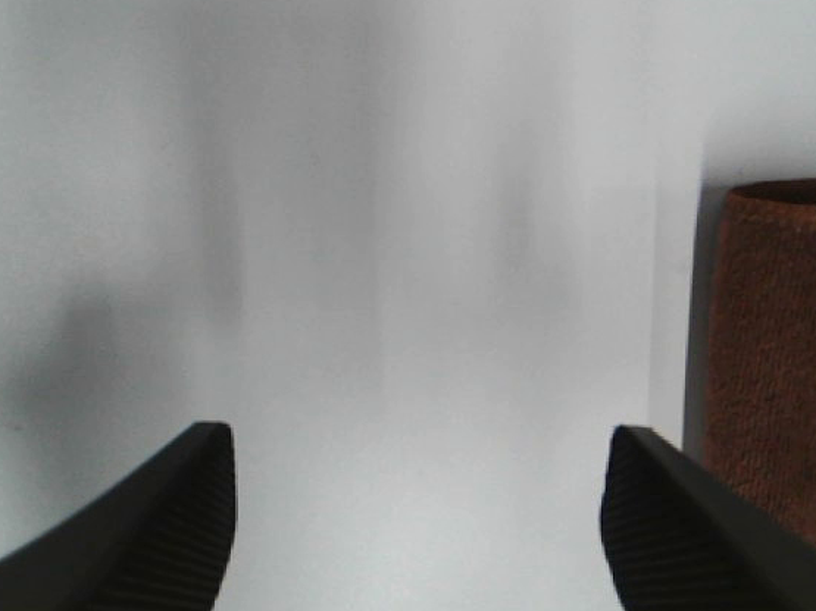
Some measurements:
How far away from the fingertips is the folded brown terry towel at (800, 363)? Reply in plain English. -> Straight-line range from the fingertips to the folded brown terry towel at (800, 363): 0.13 m.
